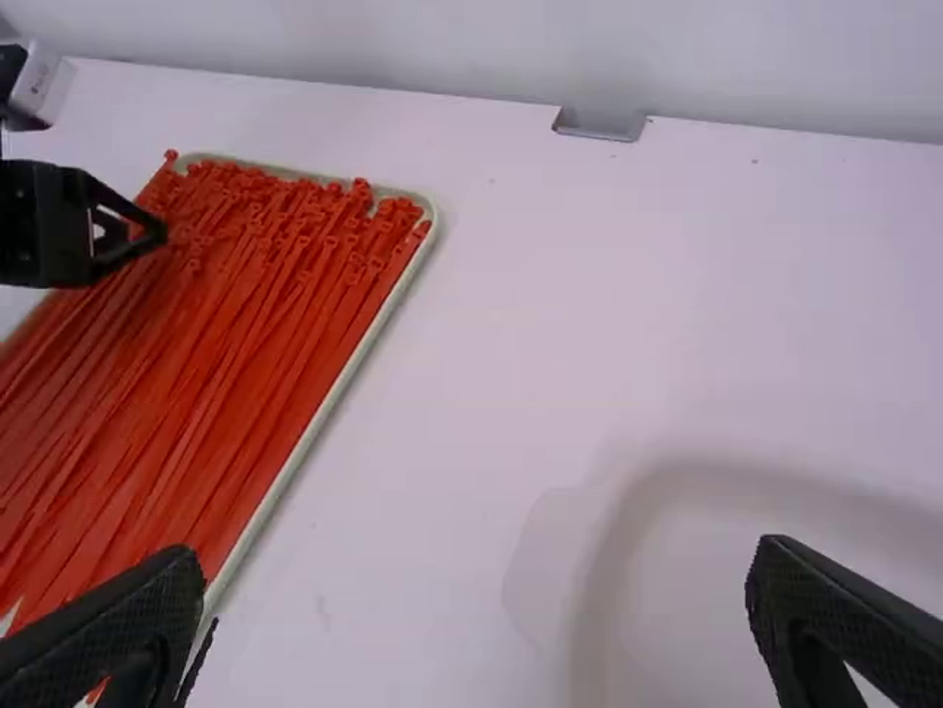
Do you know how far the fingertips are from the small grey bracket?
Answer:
398mm.
